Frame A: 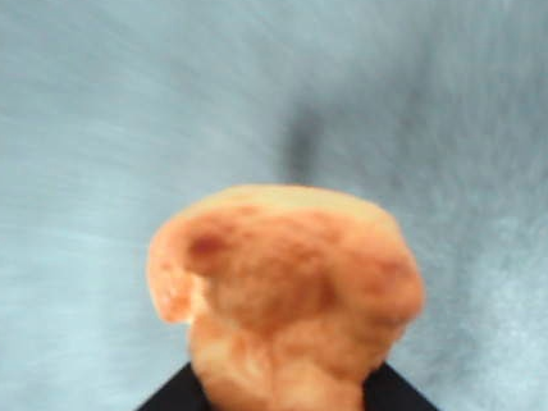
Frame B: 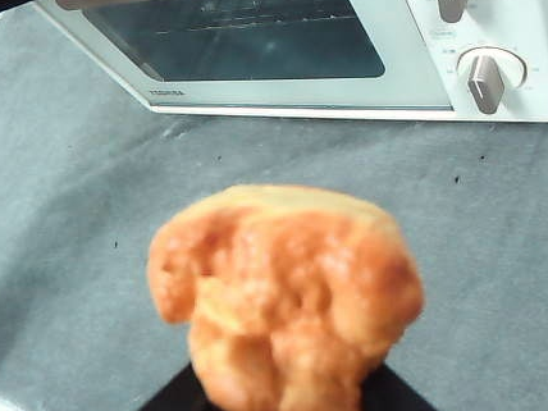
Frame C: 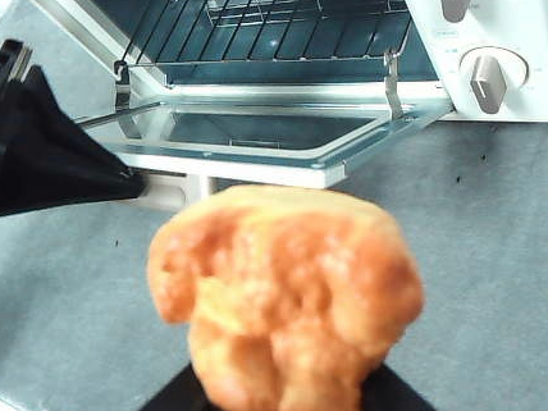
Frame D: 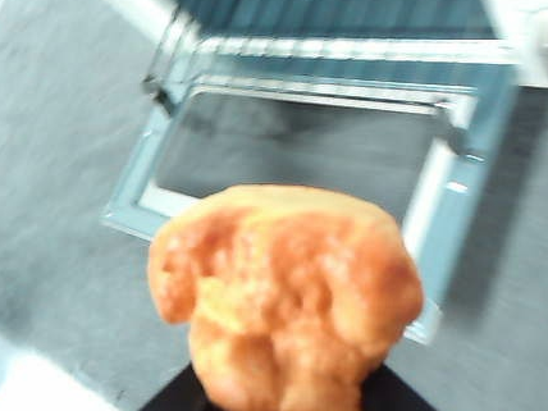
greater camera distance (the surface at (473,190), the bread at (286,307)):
the surface at (473,190)
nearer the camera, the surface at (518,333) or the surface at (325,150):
the surface at (518,333)
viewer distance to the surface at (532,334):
30.5 cm
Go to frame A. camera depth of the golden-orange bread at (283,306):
8.8 cm
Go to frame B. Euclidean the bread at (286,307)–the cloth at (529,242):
30.0 cm
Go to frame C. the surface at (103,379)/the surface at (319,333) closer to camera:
the surface at (319,333)
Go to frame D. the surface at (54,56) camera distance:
70.6 cm
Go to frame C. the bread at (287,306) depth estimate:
8.7 cm
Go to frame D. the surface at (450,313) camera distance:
33.2 cm
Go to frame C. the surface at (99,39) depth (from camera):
47.7 cm
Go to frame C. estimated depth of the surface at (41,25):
82.0 cm
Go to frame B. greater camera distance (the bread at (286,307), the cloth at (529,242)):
the cloth
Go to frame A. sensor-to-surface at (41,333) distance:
19.4 cm
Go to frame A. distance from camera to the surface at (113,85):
17.0 cm
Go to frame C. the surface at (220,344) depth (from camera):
8.9 cm
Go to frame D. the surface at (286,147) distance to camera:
44.9 cm
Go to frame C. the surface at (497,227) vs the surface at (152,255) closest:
the surface at (152,255)
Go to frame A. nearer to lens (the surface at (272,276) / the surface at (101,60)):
the surface at (272,276)
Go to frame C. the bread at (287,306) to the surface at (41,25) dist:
84.6 cm
